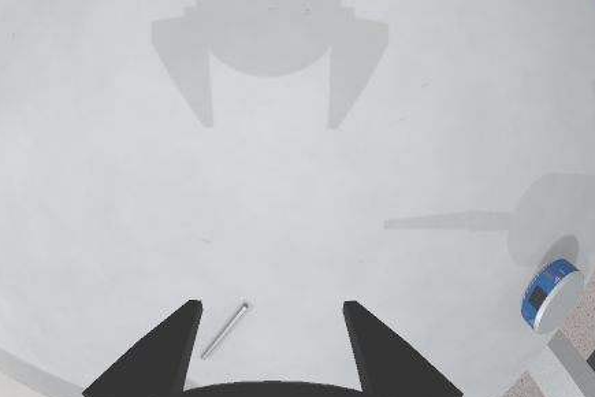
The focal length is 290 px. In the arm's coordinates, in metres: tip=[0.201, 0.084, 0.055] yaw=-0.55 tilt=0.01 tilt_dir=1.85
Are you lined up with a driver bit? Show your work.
Driver bit: at (225, 330)
Spot straight below the gripper: (274, 231)
Gap right in the image: about -0.040 m
Gap up in the image: about -0.091 m
Image right, in the arm's axes = (cos(yaw), sin(yaw)) = (cos(-0.55), sin(-0.55)) = (0.853, -0.523)
Image up, in the arm's axes = (-sin(yaw), cos(yaw)) = (0.523, 0.853)
Move = gap right * image right + gap up * image up = -0.040 * (0.853, -0.523) + (-0.091) * (0.523, 0.853) = (-0.082, -0.057) m
New position = tip + move = (0.201, 0.084) + (-0.082, -0.057) = (0.119, 0.027) m
Length of the move = sqrt((-0.082)^2 + (-0.057)^2) = 0.100 m
Lined up (within 0.02 m)? 0.100 >= 0.02, so no
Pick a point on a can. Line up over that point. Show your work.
Can: at (551, 296)
Spot straight below the gripper: (274, 231)
Gap right in the image: about 0.273 m
Gap up in the image: about -0.052 m
Image right, in the arm's axes = (cos(yaw), sin(yaw)) = (cos(-0.55), sin(-0.55)) = (0.853, -0.523)
Image up, in the arm's axes = (-sin(yaw), cos(yaw)) = (0.523, 0.853)
Move = gap right * image right + gap up * image up = 0.273 * (0.853, -0.523) + (-0.052) * (0.523, 0.853) = (0.206, -0.187) m
New position = tip + move = (0.201, 0.084) + (0.206, -0.187) = (0.407, -0.103) m
Length of the move = sqrt(0.206^2 + (-0.187)^2) = 0.278 m
Lined up to begin with (within 0.02 m)? 0.278 >= 0.02, so no
